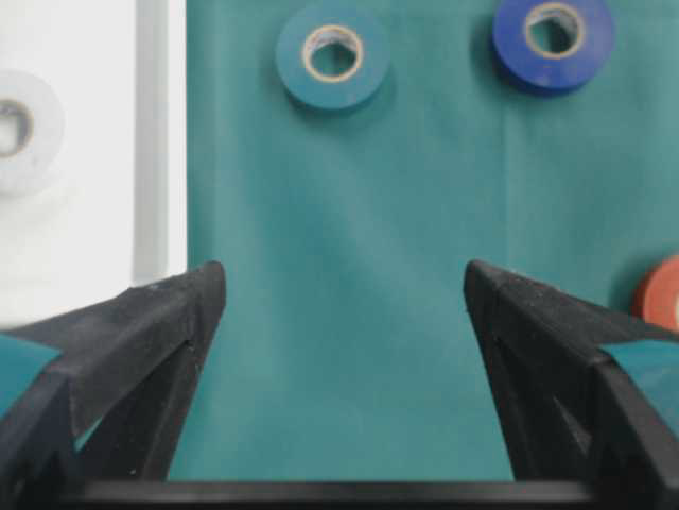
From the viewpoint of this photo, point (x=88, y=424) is 4 inches away.
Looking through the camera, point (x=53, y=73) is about 17 inches away.
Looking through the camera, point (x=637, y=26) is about 17 inches away.
